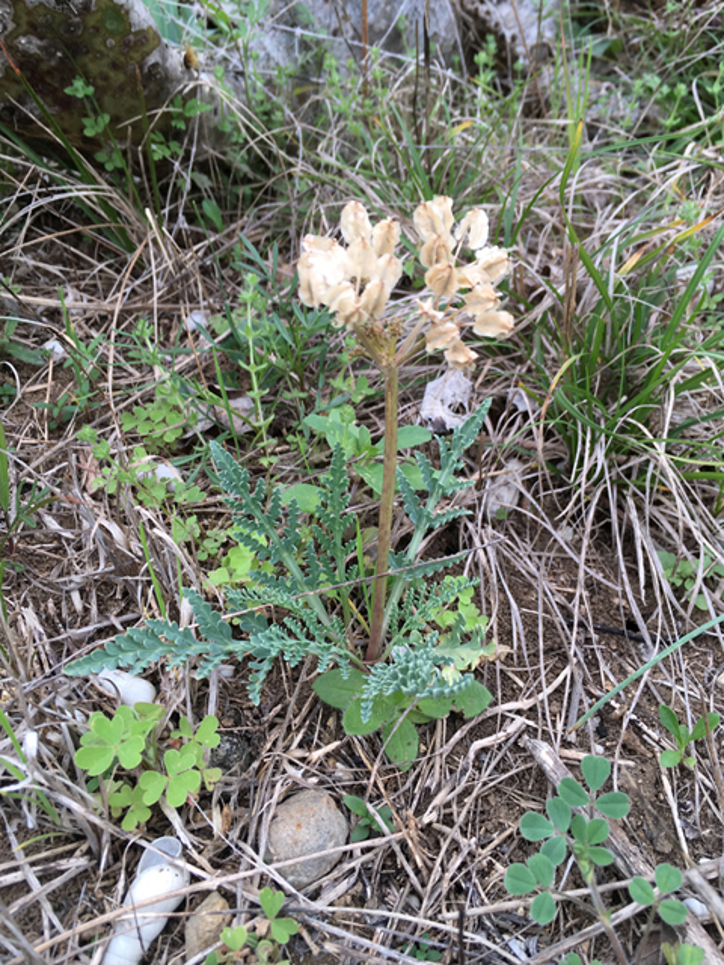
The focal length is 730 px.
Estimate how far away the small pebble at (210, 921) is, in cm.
24.8
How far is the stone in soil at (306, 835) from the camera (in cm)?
27.1
